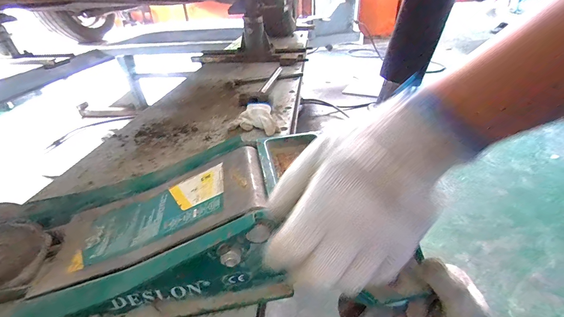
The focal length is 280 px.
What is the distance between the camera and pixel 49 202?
0.45m

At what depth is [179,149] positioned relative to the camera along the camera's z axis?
685 mm

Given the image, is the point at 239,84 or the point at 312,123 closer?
the point at 239,84

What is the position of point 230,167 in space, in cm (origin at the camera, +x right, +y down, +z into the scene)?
(-6.9, 1.2, 37.9)

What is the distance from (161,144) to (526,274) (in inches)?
47.30

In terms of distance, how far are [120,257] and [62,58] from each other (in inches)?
75.07

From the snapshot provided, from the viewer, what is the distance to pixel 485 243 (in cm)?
101.4

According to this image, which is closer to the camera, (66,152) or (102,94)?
(66,152)

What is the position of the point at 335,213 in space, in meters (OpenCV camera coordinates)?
(0.033, 0.034, 0.172)

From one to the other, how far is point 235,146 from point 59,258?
264 millimetres

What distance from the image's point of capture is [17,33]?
197.9 cm

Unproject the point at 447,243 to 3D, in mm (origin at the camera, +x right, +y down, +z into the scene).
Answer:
(616, 318, 1041)

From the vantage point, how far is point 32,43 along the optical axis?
2047 mm

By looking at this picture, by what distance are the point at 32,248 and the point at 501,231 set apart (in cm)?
138.1

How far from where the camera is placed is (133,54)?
2.10m

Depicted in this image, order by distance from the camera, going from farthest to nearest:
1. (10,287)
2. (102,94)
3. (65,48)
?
1. (102,94)
2. (65,48)
3. (10,287)

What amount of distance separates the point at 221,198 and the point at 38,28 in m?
2.56

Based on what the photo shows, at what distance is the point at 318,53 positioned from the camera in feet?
9.03

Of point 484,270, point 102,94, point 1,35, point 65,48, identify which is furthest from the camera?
point 102,94

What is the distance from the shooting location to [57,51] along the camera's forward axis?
212.9cm

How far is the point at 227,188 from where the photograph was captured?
1.133 feet

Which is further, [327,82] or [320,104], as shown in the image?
[327,82]

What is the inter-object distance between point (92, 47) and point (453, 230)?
101.91 inches
